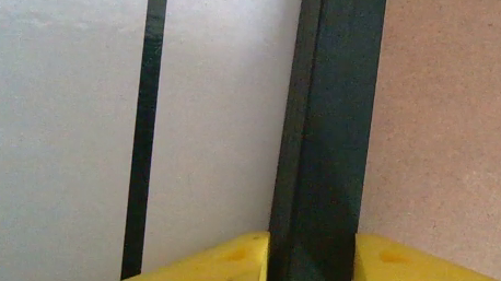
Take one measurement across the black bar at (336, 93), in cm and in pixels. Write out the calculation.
Physical span ≈ 1.9 cm
Opposite edges: (290, 88), (372, 98)
Span in pixels = sqrt((372 - 290)^2 + (98 - 88)^2) = 83 px
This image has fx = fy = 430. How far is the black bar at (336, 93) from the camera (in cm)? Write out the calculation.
Distance from the camera = focal length * physical span / span in pixels = 430 * 1.9 / 83 = 9.8 cm
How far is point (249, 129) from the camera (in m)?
0.099
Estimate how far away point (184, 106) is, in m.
0.094
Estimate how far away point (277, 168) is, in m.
0.100
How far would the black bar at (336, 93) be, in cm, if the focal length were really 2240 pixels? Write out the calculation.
Distance from the camera = focal length * physical span / span in pixels = 2240 * 1.9 / 83 = 51.3 cm
